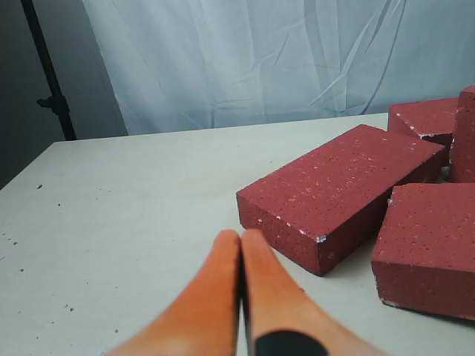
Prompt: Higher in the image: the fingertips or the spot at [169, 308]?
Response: The fingertips.

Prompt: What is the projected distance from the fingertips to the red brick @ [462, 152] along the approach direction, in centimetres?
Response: Approximately 28.9 centimetres.

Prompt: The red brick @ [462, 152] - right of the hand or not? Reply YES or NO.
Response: YES.

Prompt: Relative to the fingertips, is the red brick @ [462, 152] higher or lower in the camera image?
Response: Higher.

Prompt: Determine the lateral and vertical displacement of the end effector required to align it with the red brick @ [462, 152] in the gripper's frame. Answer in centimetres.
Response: Right by 25.1 centimetres; down by 6.3 centimetres.

